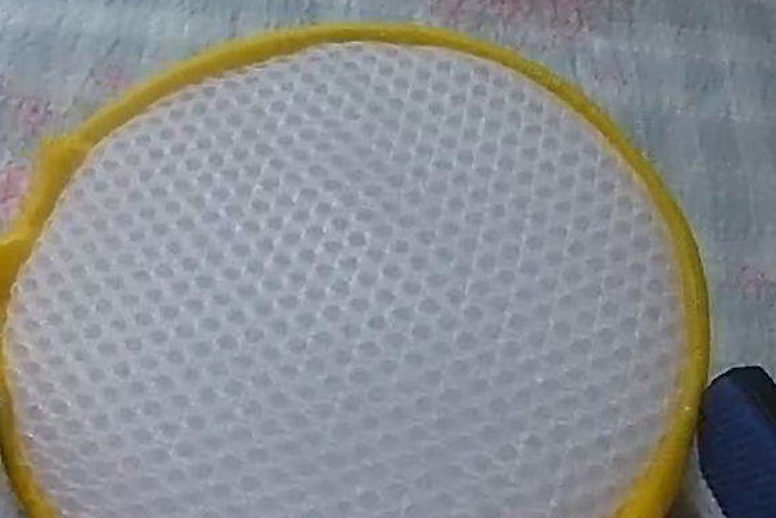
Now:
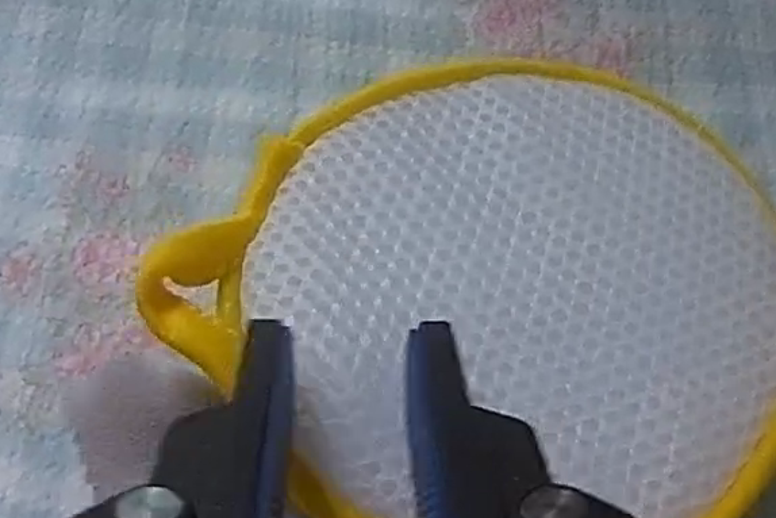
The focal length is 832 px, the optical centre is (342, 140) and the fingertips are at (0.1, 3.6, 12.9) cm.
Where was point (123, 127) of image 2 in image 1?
[47, 48]
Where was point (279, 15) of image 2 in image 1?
out of view
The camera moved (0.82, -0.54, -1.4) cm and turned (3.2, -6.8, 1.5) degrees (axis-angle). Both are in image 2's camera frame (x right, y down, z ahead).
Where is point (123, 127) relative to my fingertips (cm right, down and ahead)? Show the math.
In image 1: (47, 48)
Lens distortion: too large to triangulate
Depth by eye ≈ 18.4 cm
Right of the camera ≈ -5.0 cm
Down from the camera ≈ -0.3 cm
From the fingertips = (right, down, depth) - fingertips = (-5.0, -0.3, 18.4) - (0.1, 3.6, 12.9) = (-5.1, -3.9, 5.5) cm
If I closed now, would that point be between the fingertips? no
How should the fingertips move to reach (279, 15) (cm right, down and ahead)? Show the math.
In image 1: out of view, so can't triangulate
Depth by eye ≈ 19.9 cm
Right of the camera = (x - centre x) × depth / focal length = (279 - 342) × 19.9 / 832 = -1.5 cm
Down from the camera = (y - centre y) × depth / focal length = (15 - 140) × 19.9 / 832 = -3.0 cm
From the fingertips = (right, down, depth) - fingertips = (-1.5, -3.0, 19.9) - (0.1, 3.6, 12.9) = (-1.6, -6.6, 7.0) cm
If I closed now, would that point be between the fingertips? no
